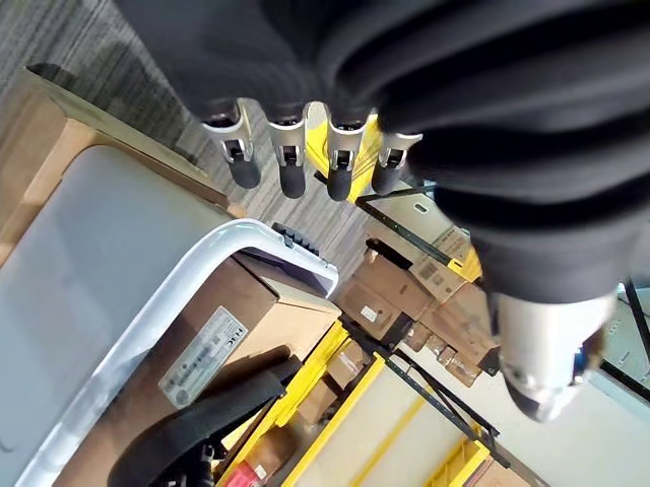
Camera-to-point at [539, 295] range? Approximately 103 mm
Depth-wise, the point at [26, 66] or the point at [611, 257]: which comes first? The point at [611, 257]
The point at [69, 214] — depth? Approximately 442 mm
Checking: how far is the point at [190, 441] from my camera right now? Approximately 339 mm
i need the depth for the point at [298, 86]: Approximately 79 mm
